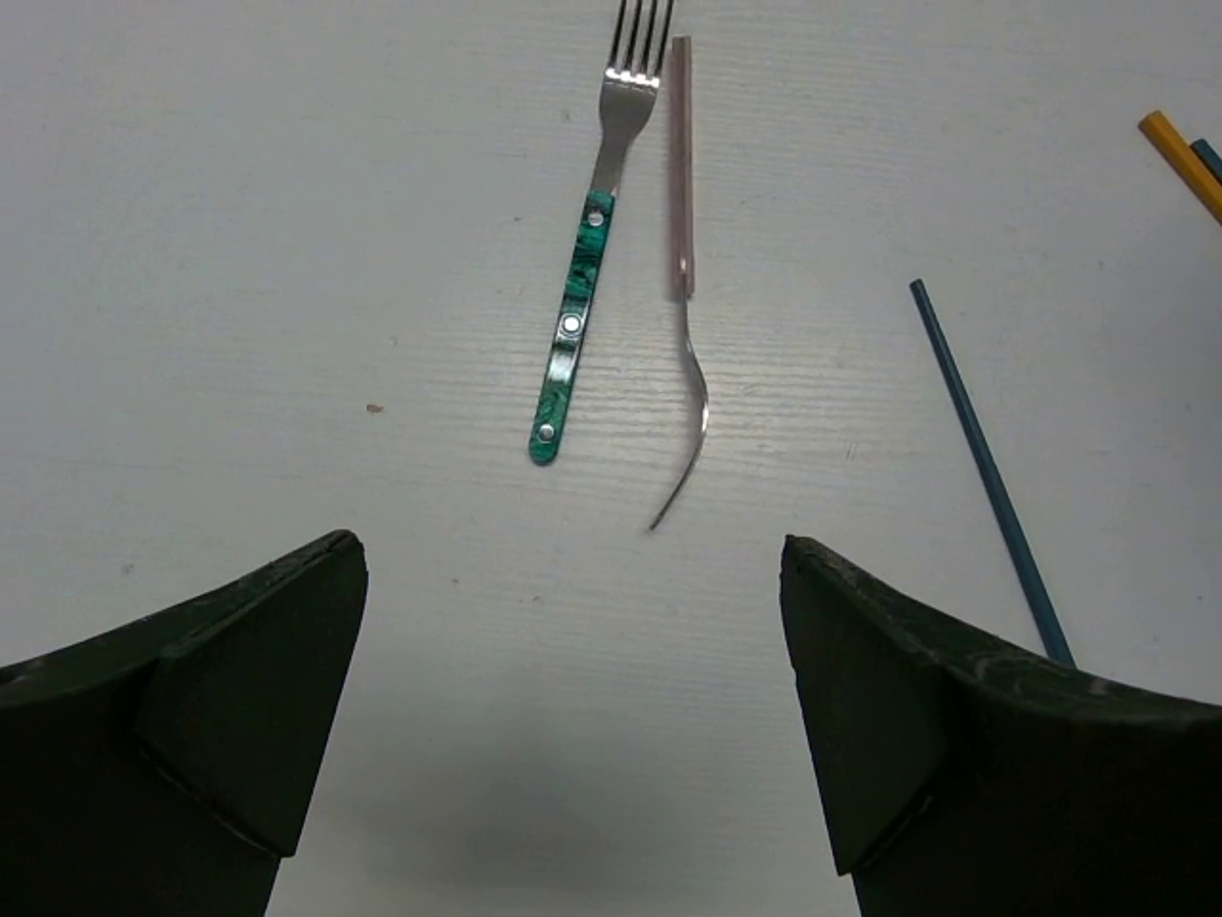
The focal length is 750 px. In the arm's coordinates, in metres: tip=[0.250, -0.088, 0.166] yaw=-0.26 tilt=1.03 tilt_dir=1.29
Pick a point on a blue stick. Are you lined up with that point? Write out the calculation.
Blue stick: at (1007, 520)
Where the gripper would land if lowered straight down: (572, 564)
Offset right in the image ~ 0.177 m
Offset up in the image ~ 0.019 m
Image right, in the arm's axes = (cos(yaw), sin(yaw)) = (cos(-0.26), sin(-0.26)) = (0.966, -0.257)
Image up, in the arm's axes = (-sin(yaw), cos(yaw)) = (0.257, 0.966)
Move = offset right * image right + offset up * image up = 0.177 * (0.966, -0.257) + 0.019 * (0.257, 0.966) = (0.176, -0.027) m
New position = tip + move = (0.250, -0.088) + (0.176, -0.027) = (0.426, -0.115) m
Distance to move = sqrt(0.176**2 + (-0.027)**2) = 0.178 m
Lined up (within 0.02 m)? 0.178 >= 0.02, so no
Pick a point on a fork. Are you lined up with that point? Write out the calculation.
Fork: at (638, 48)
Where the gripper would land if lowered straight down: (572, 564)
Offset right in the image ~ 0.027 m
Offset up in the image ~ 0.226 m
Image right, in the arm's axes = (cos(yaw), sin(yaw)) = (cos(-0.26), sin(-0.26)) = (0.966, -0.257)
Image up, in the arm's axes = (-sin(yaw), cos(yaw)) = (0.257, 0.966)
Move = offset right * image right + offset up * image up = 0.027 * (0.966, -0.257) + 0.226 * (0.257, 0.966) = (0.084, 0.211) m
New position = tip + move = (0.250, -0.088) + (0.084, 0.211) = (0.334, 0.123) m
Distance to move = sqrt(0.084**2 + 0.211**2) = 0.227 m
Lined up (within 0.02 m)? 0.227 >= 0.02, so no
